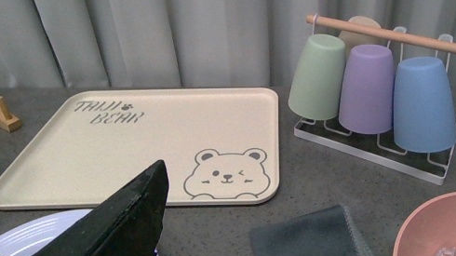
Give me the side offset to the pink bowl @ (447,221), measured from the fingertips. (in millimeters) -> 152 mm to the right
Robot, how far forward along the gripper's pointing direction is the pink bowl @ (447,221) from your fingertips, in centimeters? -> Approx. 17.1 cm
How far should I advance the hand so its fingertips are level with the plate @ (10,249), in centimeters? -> Approx. 17.5 cm
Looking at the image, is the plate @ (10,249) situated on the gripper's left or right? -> Left
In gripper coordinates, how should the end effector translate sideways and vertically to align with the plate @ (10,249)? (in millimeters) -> 299 mm to the left, then 276 mm down
